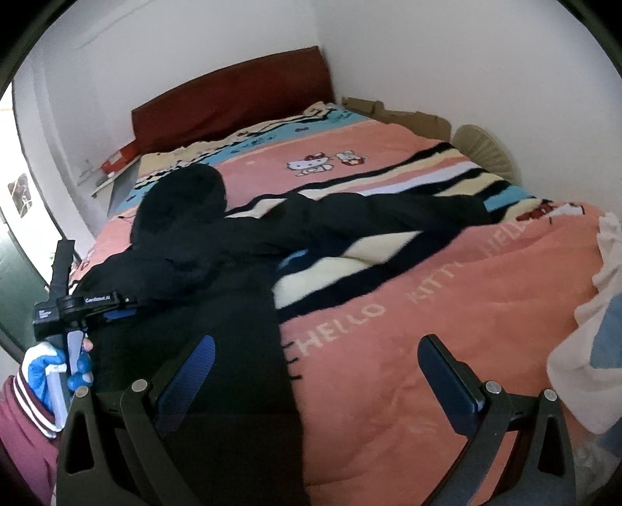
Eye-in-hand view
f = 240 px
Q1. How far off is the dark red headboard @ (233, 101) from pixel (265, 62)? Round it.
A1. My estimate is 0.36 meters.

